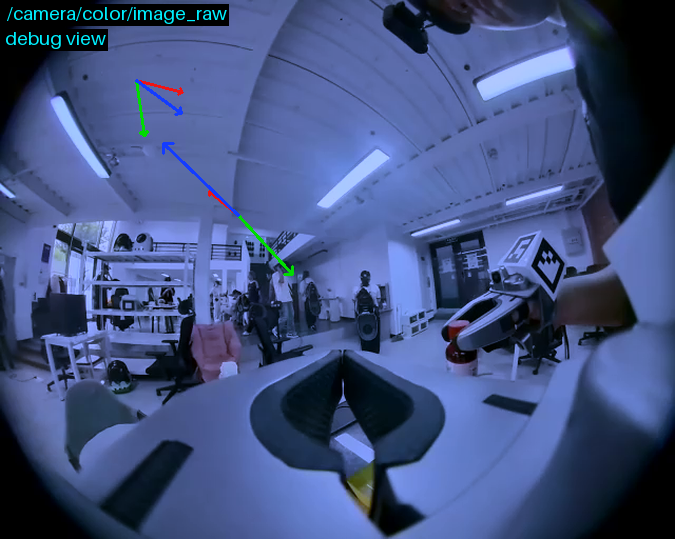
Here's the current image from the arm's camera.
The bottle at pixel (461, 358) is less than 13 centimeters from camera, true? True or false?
false
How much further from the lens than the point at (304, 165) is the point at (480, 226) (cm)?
In this image, the point at (480, 226) is behind the point at (304, 165) by roughly 179 centimeters.
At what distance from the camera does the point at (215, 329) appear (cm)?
The camera sees the point at (215, 329) at a depth of 191 centimeters.
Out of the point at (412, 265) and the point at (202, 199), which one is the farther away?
Out of the point at (412, 265) and the point at (202, 199), the one further from the camera is the point at (412, 265).
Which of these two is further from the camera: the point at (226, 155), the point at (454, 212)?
Checking the point at (226, 155) against the point at (454, 212), the farther from the camera turns out to be the point at (454, 212).
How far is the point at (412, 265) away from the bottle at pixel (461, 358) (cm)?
The direct distance between the point at (412, 265) and the bottle at pixel (461, 358) works out to 452 centimeters.
